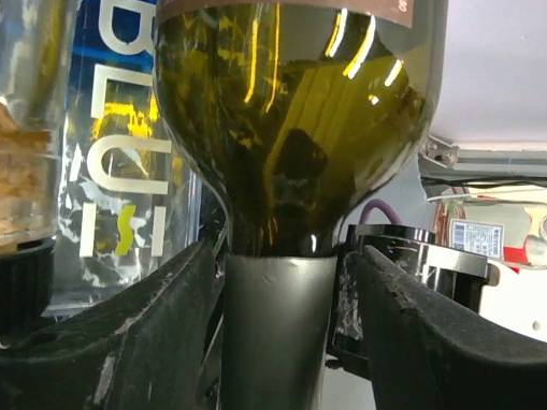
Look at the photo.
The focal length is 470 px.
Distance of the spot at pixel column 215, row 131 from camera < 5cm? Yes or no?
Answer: No
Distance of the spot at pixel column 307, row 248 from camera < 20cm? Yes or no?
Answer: Yes
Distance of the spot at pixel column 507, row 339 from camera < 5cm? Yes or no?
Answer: No
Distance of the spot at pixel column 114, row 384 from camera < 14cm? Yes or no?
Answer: Yes
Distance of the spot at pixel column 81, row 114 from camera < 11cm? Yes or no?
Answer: No
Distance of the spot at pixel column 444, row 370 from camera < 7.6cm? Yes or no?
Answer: Yes
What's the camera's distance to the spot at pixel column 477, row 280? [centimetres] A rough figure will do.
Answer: 25
